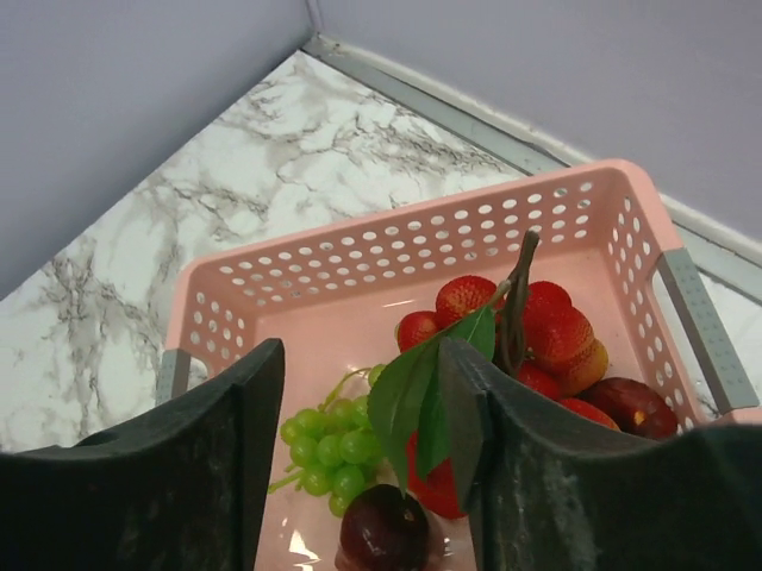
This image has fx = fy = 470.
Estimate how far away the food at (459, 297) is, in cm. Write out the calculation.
True size ≈ 3.2 cm
Opposite edges: (436, 311), (488, 280)
Size in the image = √((488 - 436)² + (311 - 280)²) = 61 px
Depth = focal length × true size / size in the image = 470 × 3.2 / 61 = 24.7 cm
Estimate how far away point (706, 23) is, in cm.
23.6
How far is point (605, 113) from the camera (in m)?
0.332
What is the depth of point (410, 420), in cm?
21.4
